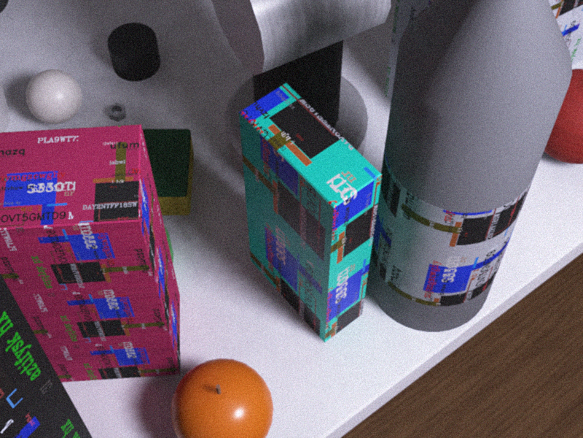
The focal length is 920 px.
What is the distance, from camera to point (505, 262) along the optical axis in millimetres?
673

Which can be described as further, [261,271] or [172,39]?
[172,39]

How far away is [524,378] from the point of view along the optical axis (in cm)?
154.4

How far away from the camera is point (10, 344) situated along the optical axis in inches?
14.90

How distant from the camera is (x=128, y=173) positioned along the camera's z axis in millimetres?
475

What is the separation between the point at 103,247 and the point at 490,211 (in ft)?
0.70

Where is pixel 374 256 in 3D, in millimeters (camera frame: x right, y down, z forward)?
(56, 25, 623)

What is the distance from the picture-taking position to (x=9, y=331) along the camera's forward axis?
372 mm

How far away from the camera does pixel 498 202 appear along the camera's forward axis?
50.9 cm

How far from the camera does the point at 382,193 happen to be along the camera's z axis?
56.2 centimetres

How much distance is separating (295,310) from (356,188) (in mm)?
177

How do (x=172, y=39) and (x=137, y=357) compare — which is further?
(x=172, y=39)

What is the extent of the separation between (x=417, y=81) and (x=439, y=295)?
0.19m

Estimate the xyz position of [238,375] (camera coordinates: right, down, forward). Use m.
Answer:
(-0.032, 0.096, 0.567)

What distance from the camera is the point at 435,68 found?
1.461 ft

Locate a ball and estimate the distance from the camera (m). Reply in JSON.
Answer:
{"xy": [54, 96], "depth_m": 0.708}

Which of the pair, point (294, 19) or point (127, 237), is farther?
point (294, 19)

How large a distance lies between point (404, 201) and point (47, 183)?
0.652 ft

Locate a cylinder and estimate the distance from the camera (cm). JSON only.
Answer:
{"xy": [134, 52], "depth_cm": 74.5}
